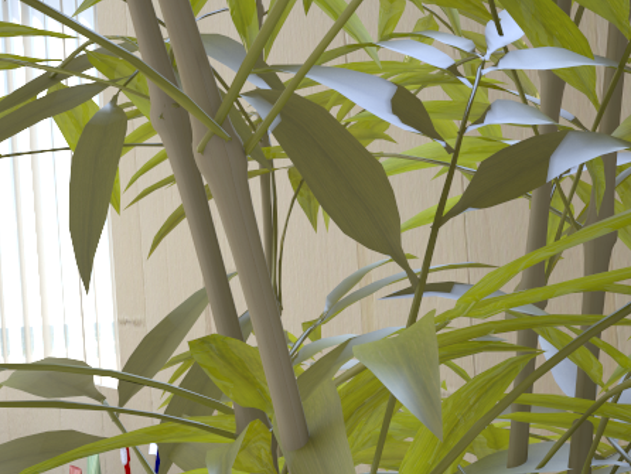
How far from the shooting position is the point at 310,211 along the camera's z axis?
0.69 metres

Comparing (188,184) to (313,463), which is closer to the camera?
(313,463)

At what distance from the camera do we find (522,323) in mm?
309

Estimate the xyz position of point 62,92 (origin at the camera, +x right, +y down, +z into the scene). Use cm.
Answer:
(-10, -6, 48)

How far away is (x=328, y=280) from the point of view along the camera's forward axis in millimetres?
1436

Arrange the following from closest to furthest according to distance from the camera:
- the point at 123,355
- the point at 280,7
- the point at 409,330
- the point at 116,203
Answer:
the point at 409,330 → the point at 280,7 → the point at 116,203 → the point at 123,355

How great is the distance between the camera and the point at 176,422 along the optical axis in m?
0.37

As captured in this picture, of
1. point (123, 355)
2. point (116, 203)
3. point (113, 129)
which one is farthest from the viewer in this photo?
point (123, 355)

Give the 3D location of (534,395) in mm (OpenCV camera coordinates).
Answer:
(76, 55, 439)

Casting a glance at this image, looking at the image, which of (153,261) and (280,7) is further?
(153,261)

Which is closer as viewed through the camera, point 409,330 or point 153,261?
point 409,330

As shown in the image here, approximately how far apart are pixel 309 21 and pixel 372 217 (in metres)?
1.16

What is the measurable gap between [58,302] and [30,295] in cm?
13

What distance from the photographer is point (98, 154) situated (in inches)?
17.0

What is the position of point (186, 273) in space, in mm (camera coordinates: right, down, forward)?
(-179, 51, 1728)

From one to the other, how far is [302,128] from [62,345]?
1.87m

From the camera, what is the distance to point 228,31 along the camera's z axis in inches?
62.5

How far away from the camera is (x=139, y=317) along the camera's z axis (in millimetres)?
1863

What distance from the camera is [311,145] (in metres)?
0.32

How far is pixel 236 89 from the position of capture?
258 mm

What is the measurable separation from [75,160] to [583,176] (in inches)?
29.1

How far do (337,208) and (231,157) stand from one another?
49mm

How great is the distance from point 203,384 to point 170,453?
0.11 feet
